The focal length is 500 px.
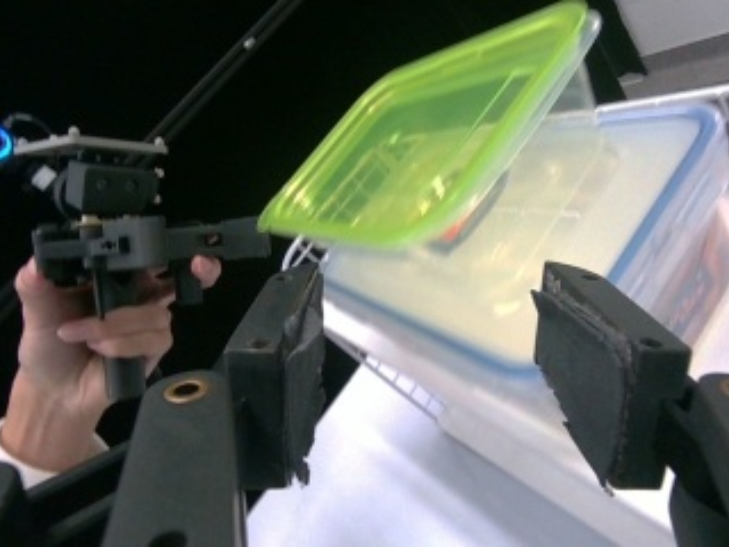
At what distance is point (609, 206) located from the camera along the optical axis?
169mm

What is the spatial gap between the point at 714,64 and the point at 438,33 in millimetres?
869

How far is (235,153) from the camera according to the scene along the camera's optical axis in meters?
1.165

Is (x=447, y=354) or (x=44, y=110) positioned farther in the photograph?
(x=44, y=110)

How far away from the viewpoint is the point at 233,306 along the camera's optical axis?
3.956 ft

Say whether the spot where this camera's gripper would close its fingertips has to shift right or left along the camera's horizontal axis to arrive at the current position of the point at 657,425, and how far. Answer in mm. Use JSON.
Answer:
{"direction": "right", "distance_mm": 29}

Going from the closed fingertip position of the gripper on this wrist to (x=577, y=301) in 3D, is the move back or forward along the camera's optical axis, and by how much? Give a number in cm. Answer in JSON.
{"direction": "back", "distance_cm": 2.4}

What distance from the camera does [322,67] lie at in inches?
48.11

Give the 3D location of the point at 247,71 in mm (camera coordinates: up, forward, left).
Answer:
(463, 1146, 268)

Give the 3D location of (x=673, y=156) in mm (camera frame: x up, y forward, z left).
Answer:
(40, 164, -106)

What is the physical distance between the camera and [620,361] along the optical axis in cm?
7.2

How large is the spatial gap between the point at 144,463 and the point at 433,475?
0.476 metres

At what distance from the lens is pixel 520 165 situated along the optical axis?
0.718 ft

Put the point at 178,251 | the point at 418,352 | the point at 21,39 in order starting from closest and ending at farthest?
1. the point at 418,352
2. the point at 178,251
3. the point at 21,39

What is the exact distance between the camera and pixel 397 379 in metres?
0.616

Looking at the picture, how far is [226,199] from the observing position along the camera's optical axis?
117.1 centimetres

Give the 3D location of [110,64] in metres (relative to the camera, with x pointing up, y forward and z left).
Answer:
(0.429, 1.038, 0.521)

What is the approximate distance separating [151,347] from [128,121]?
890 millimetres

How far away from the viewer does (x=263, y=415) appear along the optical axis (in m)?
0.075

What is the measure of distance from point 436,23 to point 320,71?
378mm

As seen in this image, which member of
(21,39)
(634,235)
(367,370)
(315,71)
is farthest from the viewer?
(315,71)

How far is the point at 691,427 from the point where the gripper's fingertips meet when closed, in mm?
58

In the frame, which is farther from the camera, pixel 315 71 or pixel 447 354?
pixel 315 71

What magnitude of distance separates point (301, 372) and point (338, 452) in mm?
566

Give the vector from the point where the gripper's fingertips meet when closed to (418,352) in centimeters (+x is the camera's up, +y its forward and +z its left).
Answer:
(-2.7, 9.8, -0.8)

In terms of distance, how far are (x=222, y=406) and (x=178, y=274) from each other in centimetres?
28.7
